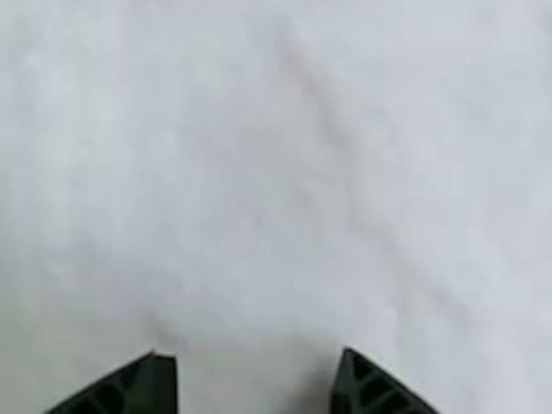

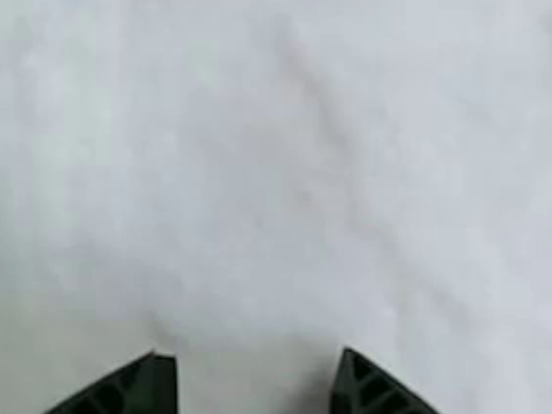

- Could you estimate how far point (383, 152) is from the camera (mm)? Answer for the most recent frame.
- 126 millimeters
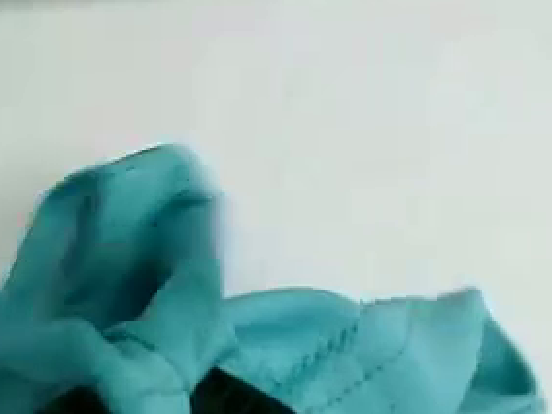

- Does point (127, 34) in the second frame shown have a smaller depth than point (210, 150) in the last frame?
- yes
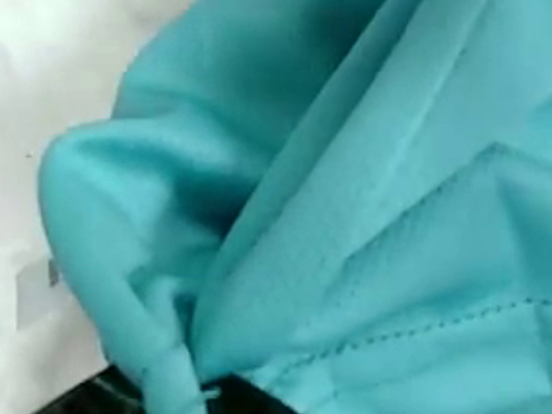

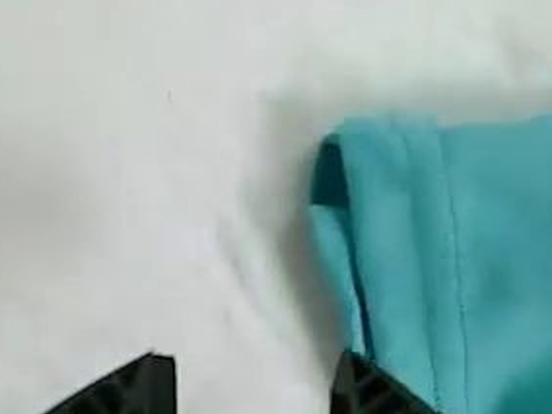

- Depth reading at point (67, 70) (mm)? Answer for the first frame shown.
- 130 millimeters
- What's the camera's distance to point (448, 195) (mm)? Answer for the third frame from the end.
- 365 millimeters
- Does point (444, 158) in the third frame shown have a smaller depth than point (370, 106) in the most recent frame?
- no
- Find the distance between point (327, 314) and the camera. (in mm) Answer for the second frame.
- 126 millimeters
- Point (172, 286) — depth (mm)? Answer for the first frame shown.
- 129 millimeters
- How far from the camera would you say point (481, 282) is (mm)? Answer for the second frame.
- 125 millimeters
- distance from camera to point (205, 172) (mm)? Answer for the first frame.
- 128 millimeters
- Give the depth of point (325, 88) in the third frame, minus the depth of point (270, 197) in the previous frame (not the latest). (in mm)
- 256 millimeters
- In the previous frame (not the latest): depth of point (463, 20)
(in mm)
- 129 millimeters
